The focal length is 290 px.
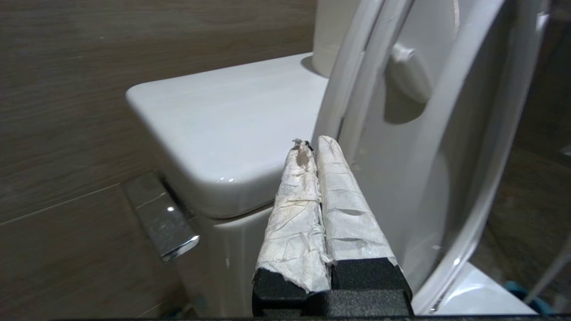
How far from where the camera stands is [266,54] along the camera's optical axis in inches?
17.38

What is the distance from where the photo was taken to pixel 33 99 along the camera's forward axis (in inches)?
11.45

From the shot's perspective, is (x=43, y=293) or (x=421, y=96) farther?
(x=43, y=293)

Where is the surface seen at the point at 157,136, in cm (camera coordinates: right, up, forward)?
(-8.7, 1.9, 19.5)

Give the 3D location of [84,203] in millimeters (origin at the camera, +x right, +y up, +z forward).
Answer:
(-269, -53, 386)

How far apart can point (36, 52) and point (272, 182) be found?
274 millimetres

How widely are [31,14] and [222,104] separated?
19.9 centimetres

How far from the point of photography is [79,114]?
1.064ft

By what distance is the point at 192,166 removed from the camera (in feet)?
0.55

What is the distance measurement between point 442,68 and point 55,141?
38.4 cm

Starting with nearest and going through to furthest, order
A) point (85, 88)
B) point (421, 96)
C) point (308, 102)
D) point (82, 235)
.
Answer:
point (421, 96) < point (308, 102) < point (85, 88) < point (82, 235)

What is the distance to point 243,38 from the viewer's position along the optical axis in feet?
1.32

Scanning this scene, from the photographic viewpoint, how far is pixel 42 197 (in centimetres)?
34.9

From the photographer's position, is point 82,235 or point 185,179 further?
point 82,235

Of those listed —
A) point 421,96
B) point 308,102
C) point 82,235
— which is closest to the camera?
point 421,96

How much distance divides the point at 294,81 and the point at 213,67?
0.17m

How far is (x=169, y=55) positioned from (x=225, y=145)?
231 millimetres

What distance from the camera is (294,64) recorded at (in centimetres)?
32.2

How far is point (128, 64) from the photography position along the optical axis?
0.33m

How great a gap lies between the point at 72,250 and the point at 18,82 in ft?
0.81

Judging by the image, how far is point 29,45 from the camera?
0.879 feet

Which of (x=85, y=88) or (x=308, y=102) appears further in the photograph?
(x=85, y=88)

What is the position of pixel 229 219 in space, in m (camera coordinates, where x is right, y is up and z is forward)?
(-0.034, -0.033, 0.173)
